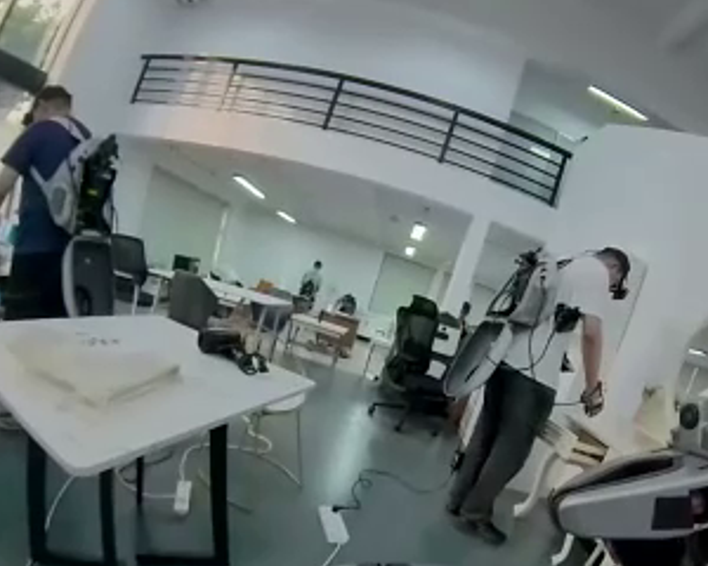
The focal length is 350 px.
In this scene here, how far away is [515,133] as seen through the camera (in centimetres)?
467.0

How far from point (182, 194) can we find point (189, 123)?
1.918m

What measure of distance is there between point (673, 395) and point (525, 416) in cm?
101.0

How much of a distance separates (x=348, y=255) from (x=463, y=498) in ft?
16.485

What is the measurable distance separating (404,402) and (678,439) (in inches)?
131.73

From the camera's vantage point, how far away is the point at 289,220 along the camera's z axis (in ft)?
21.231

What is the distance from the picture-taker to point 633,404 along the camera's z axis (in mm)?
1804

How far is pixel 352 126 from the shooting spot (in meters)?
4.827

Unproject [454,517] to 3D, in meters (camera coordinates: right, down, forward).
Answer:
(0.571, 1.306, 1.657)

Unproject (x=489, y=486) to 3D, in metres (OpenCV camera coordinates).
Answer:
(0.722, 1.046, 1.570)

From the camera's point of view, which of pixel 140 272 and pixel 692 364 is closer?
pixel 692 364

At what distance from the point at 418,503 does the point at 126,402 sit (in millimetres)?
1756

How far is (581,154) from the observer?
13.707ft

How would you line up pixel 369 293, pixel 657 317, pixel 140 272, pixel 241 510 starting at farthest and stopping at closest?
pixel 369 293
pixel 140 272
pixel 657 317
pixel 241 510

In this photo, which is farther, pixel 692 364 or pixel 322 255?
pixel 322 255

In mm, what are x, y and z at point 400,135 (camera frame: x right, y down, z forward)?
(578, -1964, 4764)

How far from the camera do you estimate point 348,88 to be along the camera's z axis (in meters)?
4.897

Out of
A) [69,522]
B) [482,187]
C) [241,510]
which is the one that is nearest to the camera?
[69,522]

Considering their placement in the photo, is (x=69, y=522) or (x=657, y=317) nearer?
(x=69, y=522)

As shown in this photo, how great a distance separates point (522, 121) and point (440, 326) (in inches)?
154.25

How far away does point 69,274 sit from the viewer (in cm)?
136.2

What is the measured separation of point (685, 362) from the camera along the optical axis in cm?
154.2

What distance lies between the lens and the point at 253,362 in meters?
0.943
